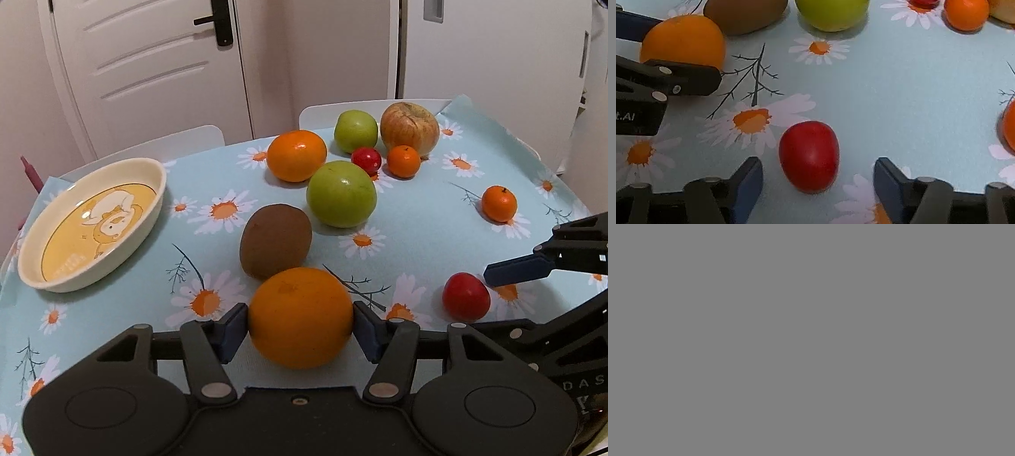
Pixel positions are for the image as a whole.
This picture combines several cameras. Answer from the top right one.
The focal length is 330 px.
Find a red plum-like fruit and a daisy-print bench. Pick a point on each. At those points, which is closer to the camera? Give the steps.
Red plum-like fruit: at (809, 156), depth ≈ 15.1 cm
Daisy-print bench: at (922, 89), depth ≈ 20.4 cm
Depths: 15.1 < 20.4
Closer to the camera: red plum-like fruit
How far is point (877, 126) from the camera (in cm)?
18.8
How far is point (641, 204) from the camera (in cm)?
7.4
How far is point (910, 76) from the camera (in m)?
0.212
